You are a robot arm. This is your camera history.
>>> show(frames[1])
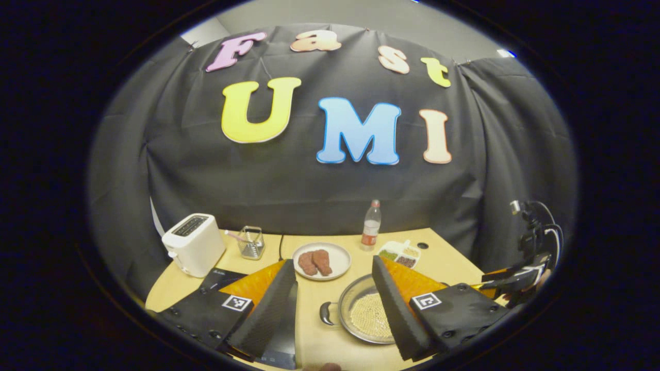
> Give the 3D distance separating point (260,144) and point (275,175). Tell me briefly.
roughly 16.0 cm
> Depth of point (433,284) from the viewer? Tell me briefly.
Roughly 7.6 cm from the viewpoint.
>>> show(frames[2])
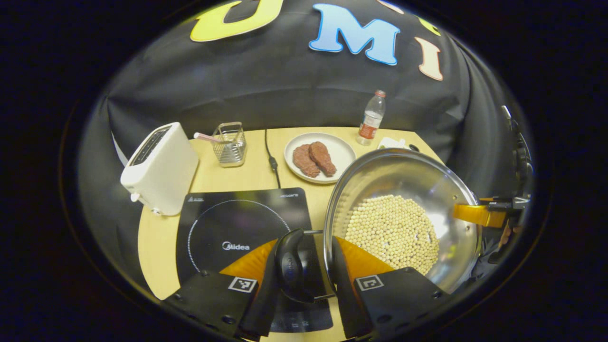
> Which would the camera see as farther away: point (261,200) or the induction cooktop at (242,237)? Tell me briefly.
point (261,200)
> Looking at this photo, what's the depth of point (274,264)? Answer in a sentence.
That's 9.3 cm.
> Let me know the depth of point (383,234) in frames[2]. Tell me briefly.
18.3 cm from the camera.
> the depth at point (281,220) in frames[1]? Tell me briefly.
Estimated at 68.9 cm.
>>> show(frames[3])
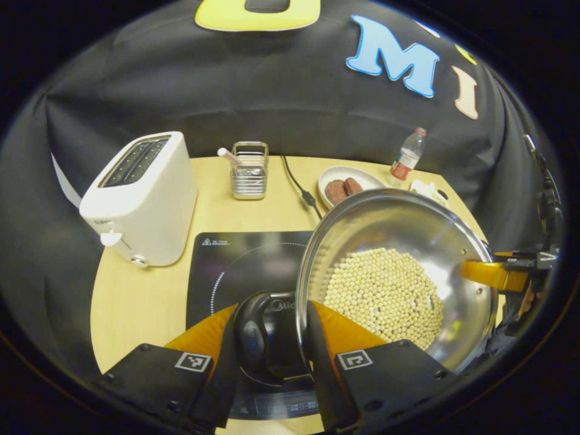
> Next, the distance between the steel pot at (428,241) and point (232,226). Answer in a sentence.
The distance is about 34.2 cm.
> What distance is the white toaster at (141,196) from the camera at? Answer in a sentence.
It's roughly 16.7 cm from the lens.
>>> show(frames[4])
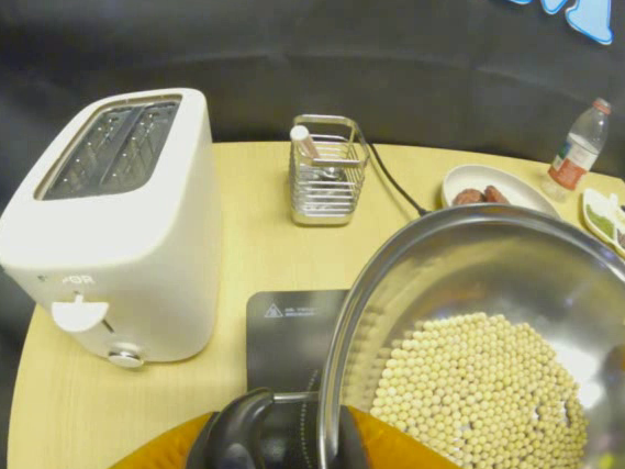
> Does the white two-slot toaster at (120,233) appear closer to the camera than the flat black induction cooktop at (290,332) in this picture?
Yes.
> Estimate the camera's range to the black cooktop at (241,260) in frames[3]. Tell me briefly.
Maybe 26.1 cm.
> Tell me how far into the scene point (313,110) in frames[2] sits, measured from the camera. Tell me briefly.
51.5 cm from the camera.
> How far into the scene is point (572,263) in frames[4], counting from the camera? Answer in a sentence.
Point (572,263) in frames[4] sits about 21.7 cm away.
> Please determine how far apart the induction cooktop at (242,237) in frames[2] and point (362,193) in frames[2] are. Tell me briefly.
Around 21.4 cm.
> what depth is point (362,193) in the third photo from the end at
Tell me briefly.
Roughly 21.3 cm from the viewpoint.
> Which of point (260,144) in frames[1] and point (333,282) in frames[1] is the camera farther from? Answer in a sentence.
Point (260,144) in frames[1] is the farther one.
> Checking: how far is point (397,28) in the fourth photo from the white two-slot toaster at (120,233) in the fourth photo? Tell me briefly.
Close to 45.3 cm.
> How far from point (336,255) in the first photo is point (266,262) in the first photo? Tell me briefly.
About 26.0 cm apart.
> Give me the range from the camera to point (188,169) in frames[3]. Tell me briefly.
32.0 cm from the camera.
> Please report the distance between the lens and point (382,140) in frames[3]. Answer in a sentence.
The camera is 54.5 cm from point (382,140) in frames[3].
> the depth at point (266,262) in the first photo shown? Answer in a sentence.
Point (266,262) in the first photo shown sits about 50.8 cm away.
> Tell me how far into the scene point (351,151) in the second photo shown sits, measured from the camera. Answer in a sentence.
I'd say 44.7 cm.
